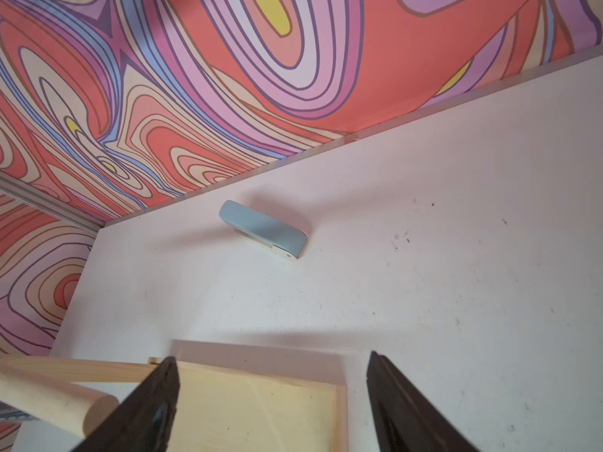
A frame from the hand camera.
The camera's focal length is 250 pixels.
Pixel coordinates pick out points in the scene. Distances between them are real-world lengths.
Question: I'm wondering how far point [485, 27] is from point [31, 167].
Answer: Approx. 35.7 in

Question: How far from the camera would you say point [348, 32] is?
Answer: Approx. 13.9 in

Question: How far from the camera would you say point [31, 167] is?
Answer: Approx. 21.3 in

Question: Where along the depth axis is point [195, 323], counting from the camera?
Answer: Approx. 16.5 in

Question: Which of point [389, 345] or point [198, 265] is the shorter distance from the camera?
Answer: Point [389, 345]

Question: How far back from the lens is point [12, 36]?
Answer: Approx. 13.0 in

Question: depth of point [485, 27]
Answer: Approx. 14.0 in

